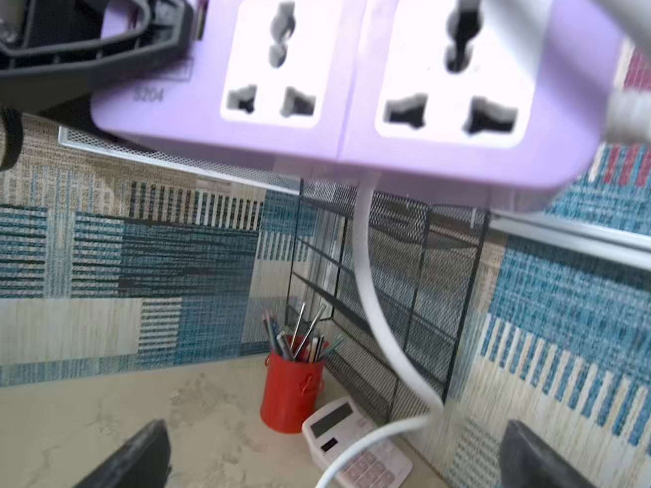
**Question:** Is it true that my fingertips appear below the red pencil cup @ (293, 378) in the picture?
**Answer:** yes

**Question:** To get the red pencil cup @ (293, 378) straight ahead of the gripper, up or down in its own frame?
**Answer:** down

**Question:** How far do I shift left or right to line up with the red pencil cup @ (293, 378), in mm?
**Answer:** left 69

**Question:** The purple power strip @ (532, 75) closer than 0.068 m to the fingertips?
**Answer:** no

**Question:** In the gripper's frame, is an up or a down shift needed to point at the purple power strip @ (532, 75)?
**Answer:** up

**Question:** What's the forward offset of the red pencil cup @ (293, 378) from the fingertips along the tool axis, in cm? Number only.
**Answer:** 31.9

